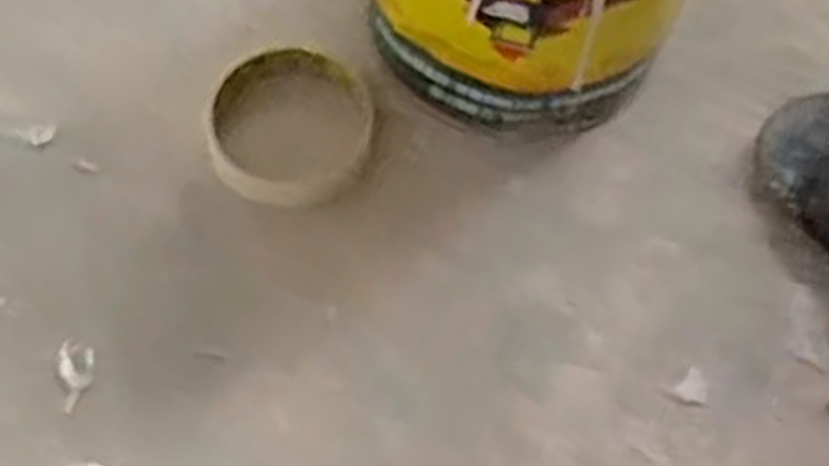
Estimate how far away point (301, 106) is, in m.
0.618
